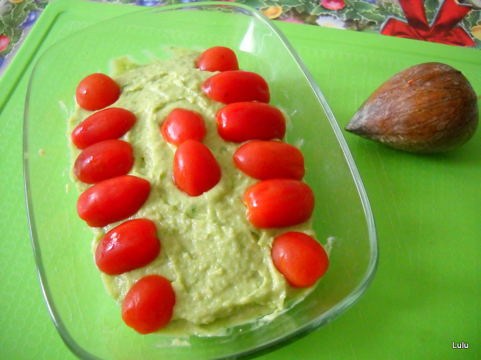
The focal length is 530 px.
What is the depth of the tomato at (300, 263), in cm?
22.3
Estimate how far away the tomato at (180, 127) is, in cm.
26.3
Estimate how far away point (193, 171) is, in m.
0.24
